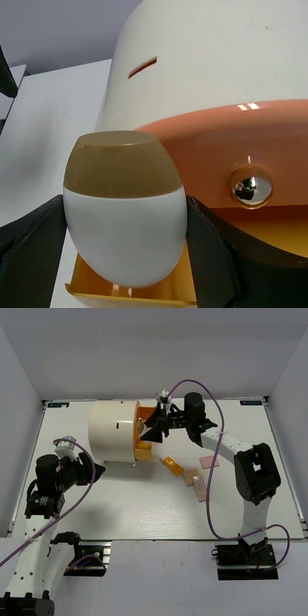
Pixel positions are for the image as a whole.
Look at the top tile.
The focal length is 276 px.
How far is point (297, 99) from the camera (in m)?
0.119
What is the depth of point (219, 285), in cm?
8.7
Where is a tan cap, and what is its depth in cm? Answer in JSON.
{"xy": [123, 170], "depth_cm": 11.3}
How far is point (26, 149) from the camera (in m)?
0.514
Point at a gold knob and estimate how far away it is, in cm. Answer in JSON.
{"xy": [249, 188], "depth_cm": 14.2}
